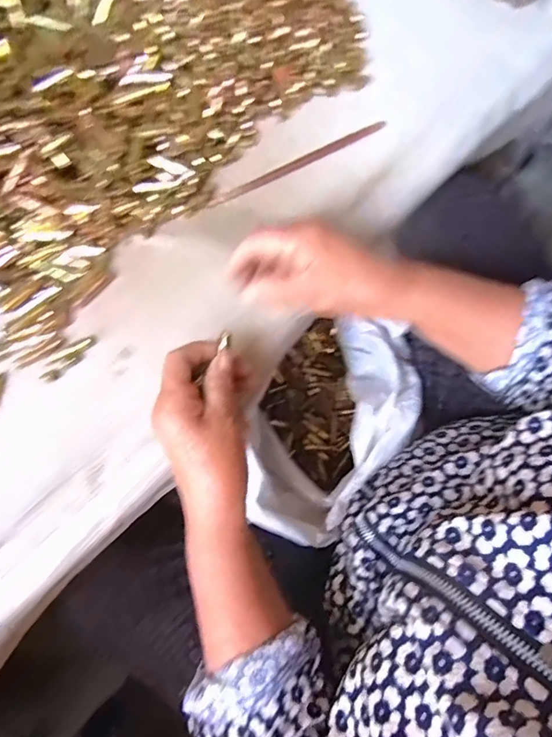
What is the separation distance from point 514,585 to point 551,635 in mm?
27

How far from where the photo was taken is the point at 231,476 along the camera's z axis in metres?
0.30

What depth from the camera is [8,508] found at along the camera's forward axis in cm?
35.4

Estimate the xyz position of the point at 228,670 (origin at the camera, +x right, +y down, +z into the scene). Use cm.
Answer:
(-3.0, 18.6, 27.2)

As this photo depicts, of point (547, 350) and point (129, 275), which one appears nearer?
point (547, 350)

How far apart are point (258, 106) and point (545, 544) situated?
43.3 centimetres

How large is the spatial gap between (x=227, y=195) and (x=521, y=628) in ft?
1.29

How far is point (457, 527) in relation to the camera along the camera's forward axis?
0.26 m

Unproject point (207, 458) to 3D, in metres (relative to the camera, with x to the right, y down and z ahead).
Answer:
(-0.046, 0.060, 0.293)

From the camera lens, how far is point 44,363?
15.12 inches

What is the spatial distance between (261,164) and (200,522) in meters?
0.33

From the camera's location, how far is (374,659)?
0.831ft

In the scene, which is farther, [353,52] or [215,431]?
[353,52]

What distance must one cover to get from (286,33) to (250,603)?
0.50 metres

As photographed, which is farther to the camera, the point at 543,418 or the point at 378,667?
the point at 543,418

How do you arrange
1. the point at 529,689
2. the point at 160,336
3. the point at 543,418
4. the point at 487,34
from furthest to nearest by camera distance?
the point at 487,34
the point at 160,336
the point at 543,418
the point at 529,689

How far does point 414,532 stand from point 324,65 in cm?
44.2

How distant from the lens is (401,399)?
452 millimetres

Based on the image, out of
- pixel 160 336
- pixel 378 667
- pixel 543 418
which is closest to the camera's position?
pixel 378 667

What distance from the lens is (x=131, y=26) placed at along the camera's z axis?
440 millimetres

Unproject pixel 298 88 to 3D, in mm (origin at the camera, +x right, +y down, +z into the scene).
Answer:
(22, -275, 446)

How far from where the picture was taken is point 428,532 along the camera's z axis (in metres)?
0.27

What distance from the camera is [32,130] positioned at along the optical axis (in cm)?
39.7
